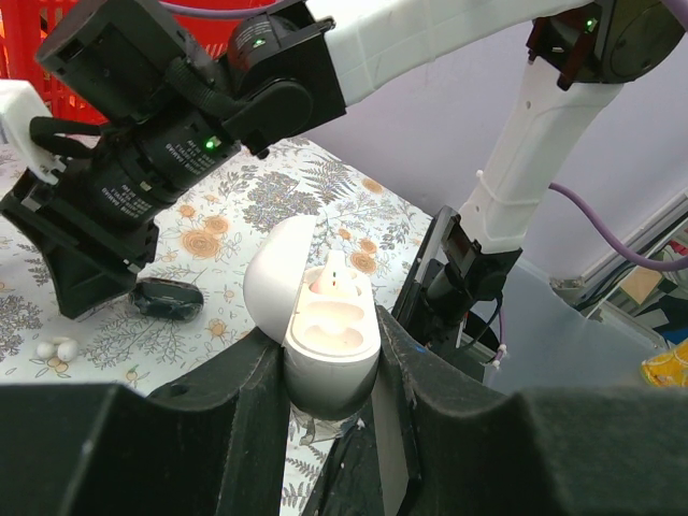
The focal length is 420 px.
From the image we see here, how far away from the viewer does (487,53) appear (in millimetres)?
648

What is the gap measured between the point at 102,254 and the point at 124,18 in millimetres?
161

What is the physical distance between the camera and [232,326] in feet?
1.397

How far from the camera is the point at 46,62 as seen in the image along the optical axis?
0.726ft

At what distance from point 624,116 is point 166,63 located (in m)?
0.664

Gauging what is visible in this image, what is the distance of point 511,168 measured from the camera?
0.396m

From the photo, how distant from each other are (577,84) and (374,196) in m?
0.427

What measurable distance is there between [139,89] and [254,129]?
0.225 ft

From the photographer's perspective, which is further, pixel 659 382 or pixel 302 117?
pixel 659 382

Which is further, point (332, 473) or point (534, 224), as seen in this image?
point (534, 224)

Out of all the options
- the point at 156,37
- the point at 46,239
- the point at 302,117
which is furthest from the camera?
the point at 46,239

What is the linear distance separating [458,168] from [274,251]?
71.8 centimetres

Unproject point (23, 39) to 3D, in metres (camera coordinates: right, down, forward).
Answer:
(-0.297, -0.211, 0.396)

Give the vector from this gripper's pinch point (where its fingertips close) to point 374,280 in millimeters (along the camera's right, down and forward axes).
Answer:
(54, 6, 421)

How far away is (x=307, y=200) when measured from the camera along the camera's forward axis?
0.640 m

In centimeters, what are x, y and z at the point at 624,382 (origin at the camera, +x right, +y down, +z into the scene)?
(45.3, 18.9, 65.4)

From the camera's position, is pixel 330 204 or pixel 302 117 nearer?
pixel 302 117

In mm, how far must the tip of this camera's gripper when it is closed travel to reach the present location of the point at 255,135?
162

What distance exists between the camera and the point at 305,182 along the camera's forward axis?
672 mm

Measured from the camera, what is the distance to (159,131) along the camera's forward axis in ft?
0.887

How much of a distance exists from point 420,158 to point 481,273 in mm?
353

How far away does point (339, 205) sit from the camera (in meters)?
0.663

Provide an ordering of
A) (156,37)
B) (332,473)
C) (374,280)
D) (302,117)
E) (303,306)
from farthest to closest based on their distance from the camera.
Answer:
(374,280)
(332,473)
(302,117)
(156,37)
(303,306)

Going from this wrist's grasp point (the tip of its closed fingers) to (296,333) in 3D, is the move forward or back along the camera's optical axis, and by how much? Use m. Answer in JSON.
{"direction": "back", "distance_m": 0.049}

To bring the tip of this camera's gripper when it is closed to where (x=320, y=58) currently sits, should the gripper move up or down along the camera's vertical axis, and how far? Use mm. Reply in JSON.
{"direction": "up", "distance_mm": 140}

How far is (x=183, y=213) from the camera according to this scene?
0.509 meters

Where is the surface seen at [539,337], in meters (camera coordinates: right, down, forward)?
(0.312, 0.115, 0.643)
